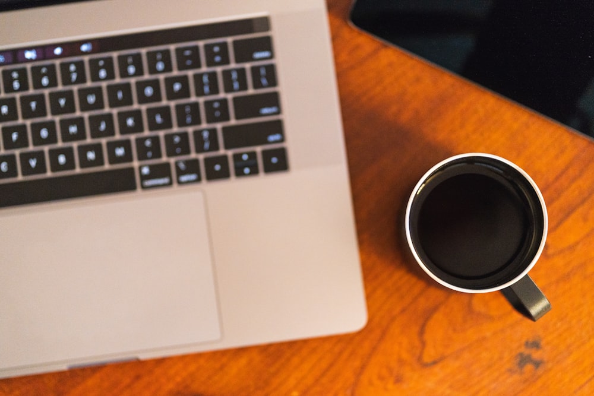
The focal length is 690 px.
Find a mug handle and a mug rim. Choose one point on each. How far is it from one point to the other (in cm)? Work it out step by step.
Mug handle: at (527, 298), depth ≈ 41.8 cm
Mug rim: at (416, 193), depth ≈ 41.6 cm
Difference in the image plane ≈ 9.3 cm
Depth difference = 41.8 - 41.6 = 0.2 cm
Total distance = √(difference in the image plane² + depth difference²) = √(9.3² + 0.2²) = 9.3 cm
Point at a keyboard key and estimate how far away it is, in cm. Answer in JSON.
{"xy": [253, 134], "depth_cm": 44.1}
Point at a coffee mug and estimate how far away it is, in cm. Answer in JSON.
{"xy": [480, 228], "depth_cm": 42.6}
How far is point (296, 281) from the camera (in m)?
0.442
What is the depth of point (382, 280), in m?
0.478
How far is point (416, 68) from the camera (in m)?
0.479
